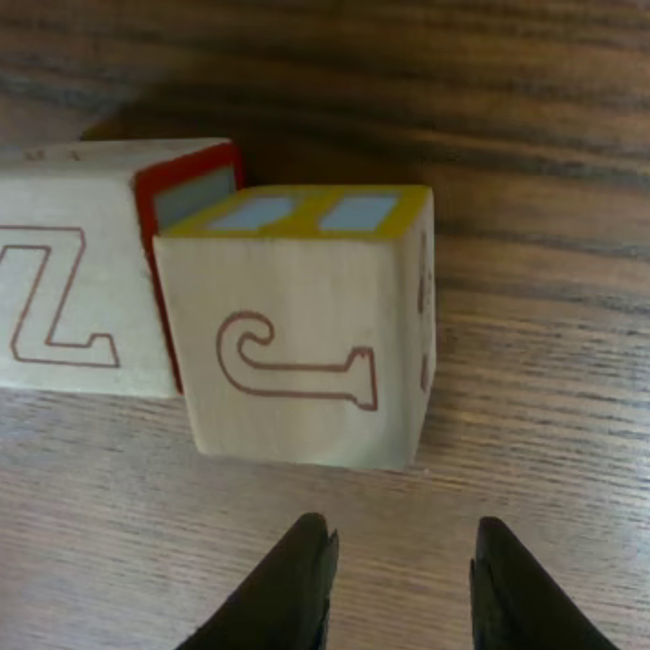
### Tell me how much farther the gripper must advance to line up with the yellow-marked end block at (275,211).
0.5 centimeters ahead.

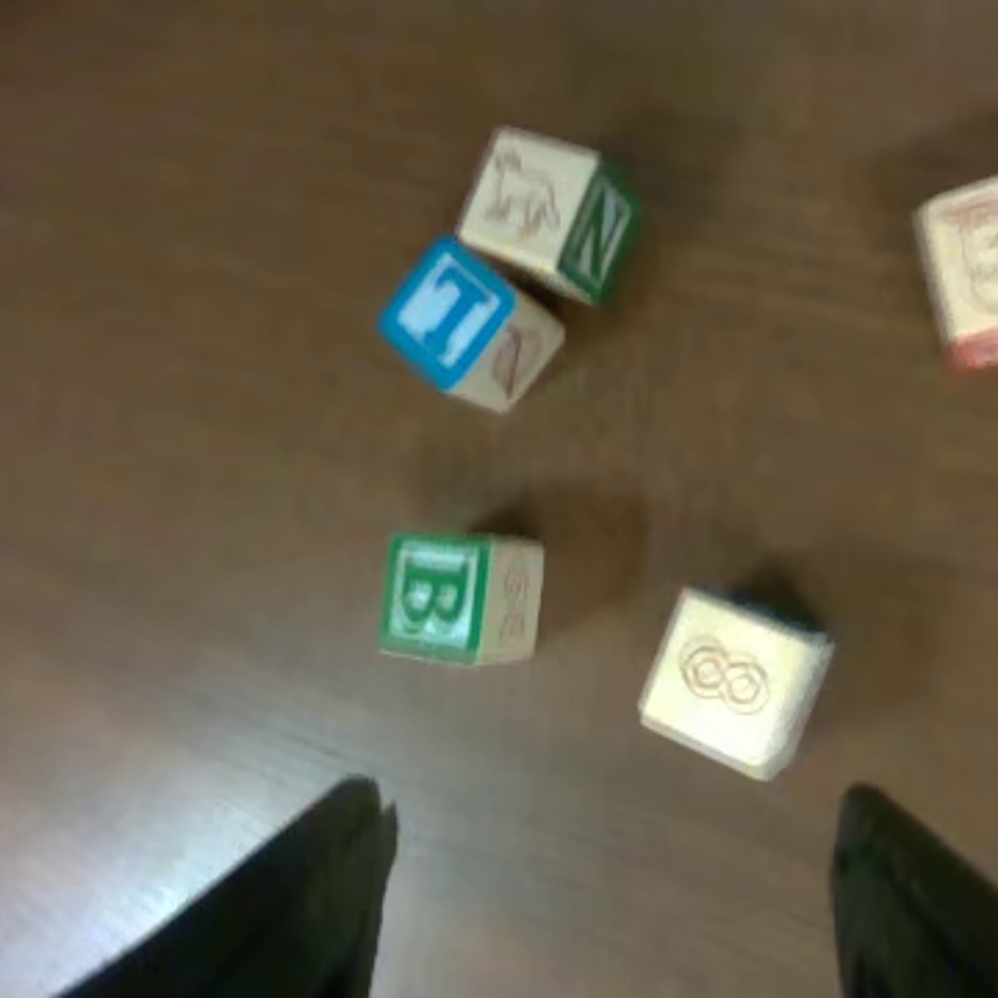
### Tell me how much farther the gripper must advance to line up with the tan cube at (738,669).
8.7 centimeters ahead.

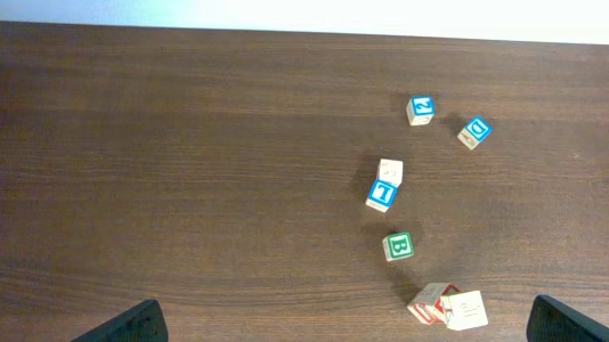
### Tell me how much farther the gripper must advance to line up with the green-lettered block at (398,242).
32.3 centimeters ahead.

